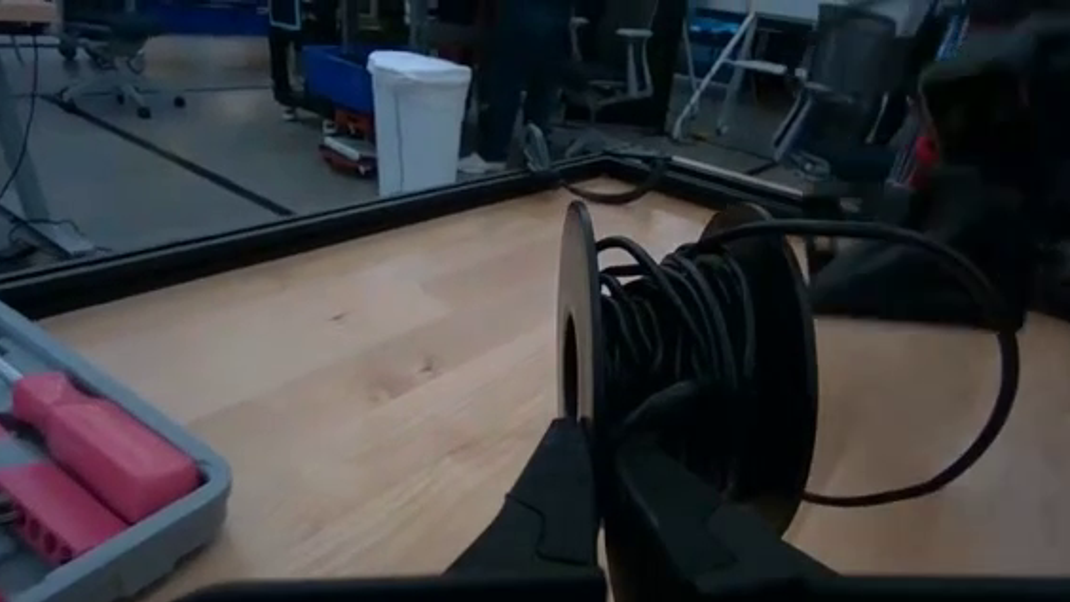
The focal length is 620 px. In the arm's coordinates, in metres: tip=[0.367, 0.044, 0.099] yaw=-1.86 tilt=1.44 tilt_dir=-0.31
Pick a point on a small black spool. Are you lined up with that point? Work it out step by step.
Small black spool: at (685, 352)
Going straight down, the gripper lands at: (605, 454)
Error right in the image ≈ 0.014 m
Error up in the image ≈ 0.017 m
Image right, in the arm's axes = (cos(yaw), sin(yaw)) = (cos(-1.86), sin(-1.86)) = (-0.285, -0.958)
Image up, in the arm's axes = (-sin(yaw), cos(yaw)) = (0.958, -0.285)
Move = error right × image right + error up × image up = 0.014 × (-0.285, -0.958) + 0.017 × (0.958, -0.285) = (0.012, -0.018) m
Goal = tip + move = (0.367, 0.044) + (0.012, -0.018) = (0.379, 0.026) m
Length of the move = √(0.012² + (-0.018)²) = 0.022 m
Lined up (within 0.02 m)? 0.022 ≥ 0.02, so no
